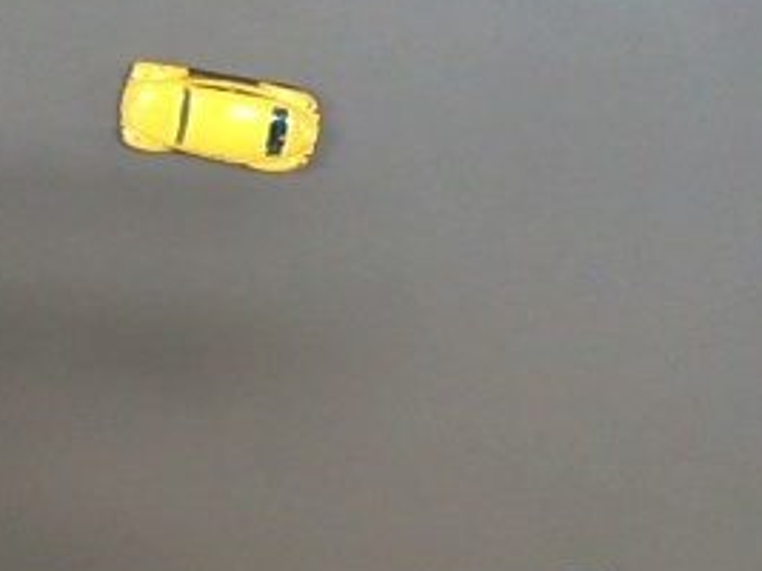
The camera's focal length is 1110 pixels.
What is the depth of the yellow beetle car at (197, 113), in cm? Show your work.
Real size ≈ 10.5 cm
Edges: (120, 100), (317, 135)
Size in the image = √((317 − 120)² + (135 − 100)²) = 200 px
Depth = focal length × real size ÷ size in the image = 1110 × 10.5 ÷ 200 = 58.3 cm
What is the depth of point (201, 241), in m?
0.625
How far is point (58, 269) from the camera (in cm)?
63.2
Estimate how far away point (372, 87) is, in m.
0.604
